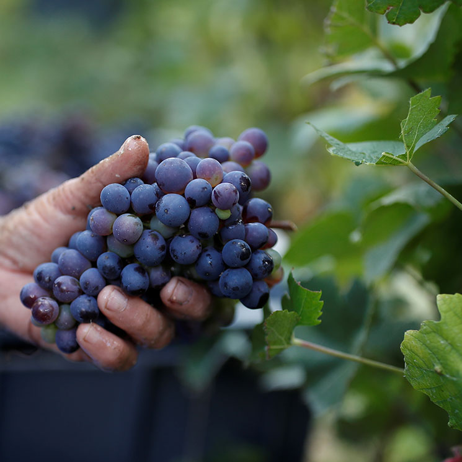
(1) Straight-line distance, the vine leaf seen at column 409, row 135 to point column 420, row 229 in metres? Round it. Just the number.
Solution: 0.12
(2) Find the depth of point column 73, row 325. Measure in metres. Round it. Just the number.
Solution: 0.35
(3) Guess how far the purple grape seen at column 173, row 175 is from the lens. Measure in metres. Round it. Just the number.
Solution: 0.32
